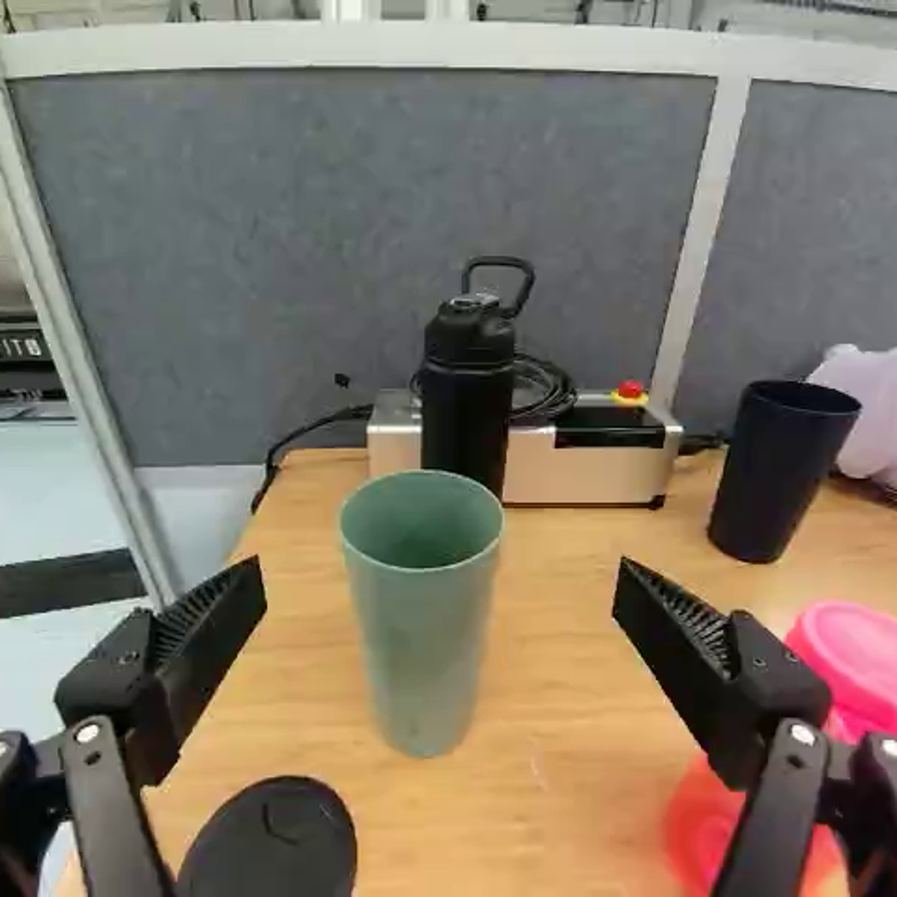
A robot reported the pink bottle at (875, 683) as the more distant object compared with the green cup. Was that report accurate?
Answer: no
Would a gripper nudging the pink bottle at (875, 683) straight to the image's vertical midline push it right or left?
Answer: left
To tow the black disc toward the nearer side edge of the picture, do you pull it right?
Answer: no
A laser rangefinder at the camera fires one pulse that strikes both the green cup and the pink bottle at (875, 683). Does the reflection off the green cup come back later?
Answer: yes
If the photo were flipped upside down, which of the black disc or the black bottle at (468, 404) would end up nearer the top edge?
Answer: the black disc
Which object has less sideways clearance from the picture's right border, the black bottle at (468, 404) or the black disc?
Answer: the black bottle
